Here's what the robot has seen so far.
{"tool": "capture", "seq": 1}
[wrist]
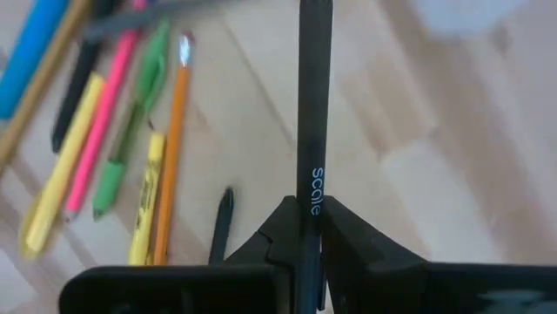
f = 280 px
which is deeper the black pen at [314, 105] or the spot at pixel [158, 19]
The spot at pixel [158, 19]
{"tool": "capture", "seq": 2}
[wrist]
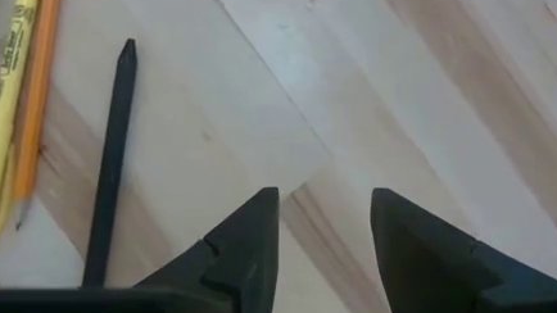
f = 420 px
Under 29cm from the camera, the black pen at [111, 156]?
Yes
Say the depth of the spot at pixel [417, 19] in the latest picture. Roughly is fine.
25cm
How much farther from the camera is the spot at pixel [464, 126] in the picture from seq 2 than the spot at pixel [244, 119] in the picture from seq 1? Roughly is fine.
6cm
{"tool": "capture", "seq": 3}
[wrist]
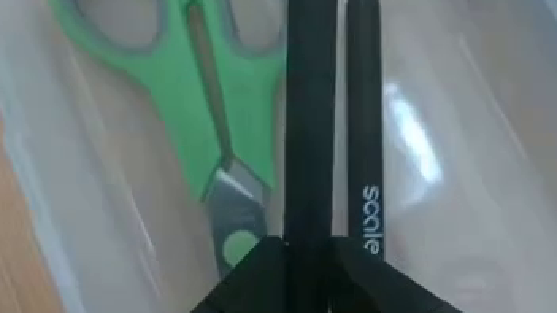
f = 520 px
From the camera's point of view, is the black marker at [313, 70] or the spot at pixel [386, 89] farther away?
The spot at pixel [386, 89]
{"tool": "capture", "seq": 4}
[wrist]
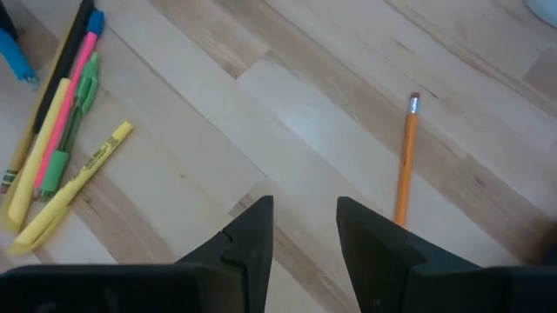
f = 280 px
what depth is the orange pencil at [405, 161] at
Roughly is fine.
24cm
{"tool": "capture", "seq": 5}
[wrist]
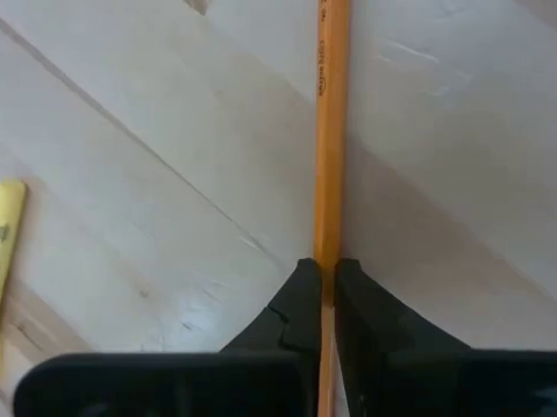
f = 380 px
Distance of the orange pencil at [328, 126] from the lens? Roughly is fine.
9cm
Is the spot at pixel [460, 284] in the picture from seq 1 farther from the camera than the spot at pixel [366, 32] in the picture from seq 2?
No
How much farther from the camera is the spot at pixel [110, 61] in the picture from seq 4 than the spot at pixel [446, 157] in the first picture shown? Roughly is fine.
7cm
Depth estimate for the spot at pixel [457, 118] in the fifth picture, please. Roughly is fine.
9cm
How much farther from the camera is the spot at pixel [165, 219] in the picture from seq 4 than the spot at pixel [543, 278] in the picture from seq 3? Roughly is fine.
9cm
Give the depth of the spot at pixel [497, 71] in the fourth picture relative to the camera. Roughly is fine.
25cm
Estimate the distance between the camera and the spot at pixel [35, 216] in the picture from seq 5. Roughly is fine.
15cm
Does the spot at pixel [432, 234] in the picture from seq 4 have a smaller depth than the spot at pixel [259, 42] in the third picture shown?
No
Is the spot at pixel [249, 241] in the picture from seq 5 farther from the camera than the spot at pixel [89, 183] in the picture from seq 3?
No
